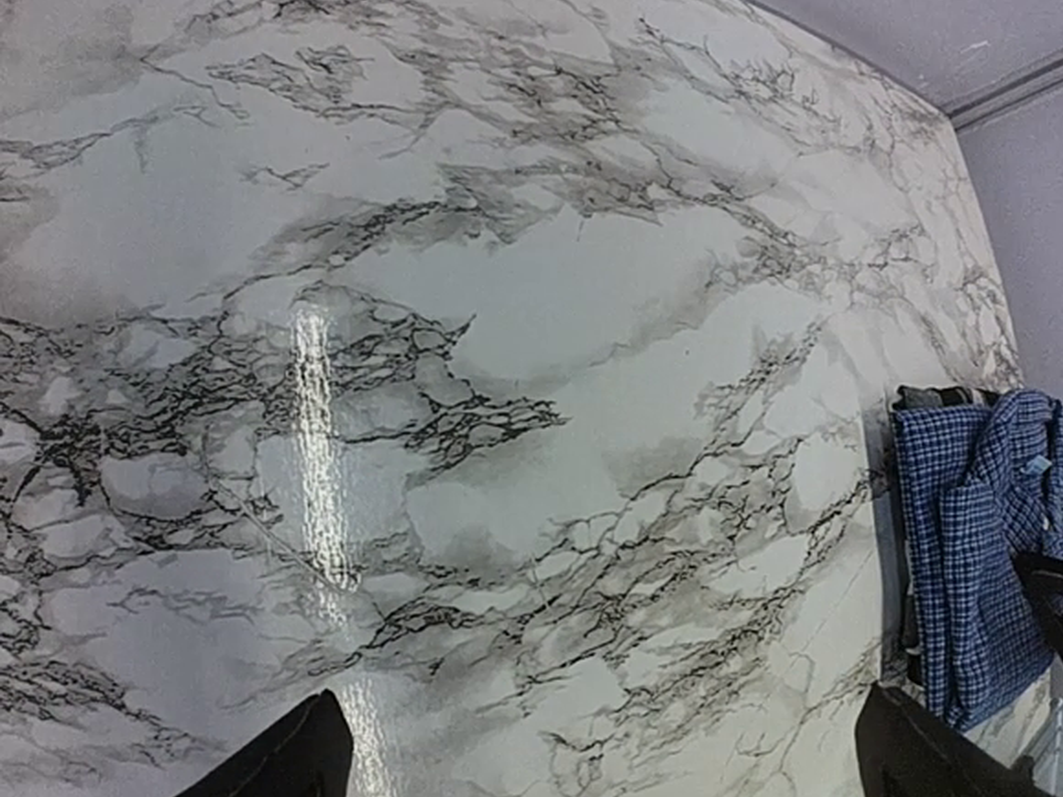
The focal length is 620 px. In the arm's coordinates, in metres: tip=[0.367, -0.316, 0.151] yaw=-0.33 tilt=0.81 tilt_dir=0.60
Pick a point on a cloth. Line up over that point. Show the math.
Cloth: at (979, 468)
Where the gripper would land: (401, 624)
Offset right in the picture ≈ 0.340 m
Offset up in the picture ≈ 0.064 m
Picture right, in the arm's axes = (cos(yaw), sin(yaw)) = (cos(-0.33), sin(-0.33)) = (0.946, -0.324)
Picture up, in the arm's axes = (-sin(yaw), cos(yaw)) = (0.324, 0.946)
Move = offset right * picture right + offset up * picture up = 0.340 * (0.946, -0.324) + 0.064 * (0.324, 0.946) = (0.342, -0.050) m
Target = tip + move = (0.367, -0.316) + (0.342, -0.050) = (0.709, -0.366) m
Distance to move = sqrt(0.342^2 + (-0.050)^2) = 0.346 m
Already lined up (within 0.02 m)? 0.346 >= 0.02, so no
